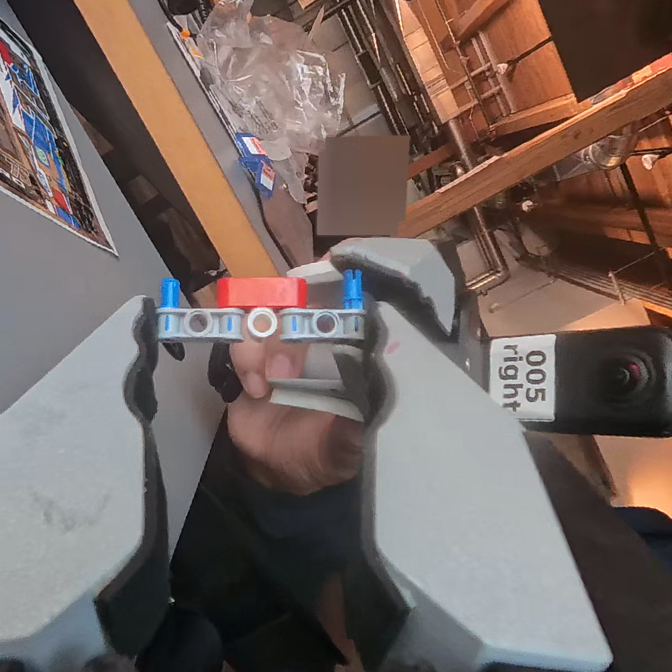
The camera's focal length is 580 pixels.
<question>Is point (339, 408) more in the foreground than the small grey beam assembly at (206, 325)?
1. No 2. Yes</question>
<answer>1</answer>
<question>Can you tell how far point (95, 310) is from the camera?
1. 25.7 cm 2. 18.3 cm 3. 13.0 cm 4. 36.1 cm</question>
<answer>1</answer>
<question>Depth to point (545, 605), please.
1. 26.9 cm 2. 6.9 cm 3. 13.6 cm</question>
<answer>2</answer>
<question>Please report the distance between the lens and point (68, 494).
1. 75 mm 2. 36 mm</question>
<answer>1</answer>
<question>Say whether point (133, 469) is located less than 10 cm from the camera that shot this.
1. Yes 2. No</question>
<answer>1</answer>
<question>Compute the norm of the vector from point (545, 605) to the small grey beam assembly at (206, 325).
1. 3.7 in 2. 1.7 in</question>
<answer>1</answer>
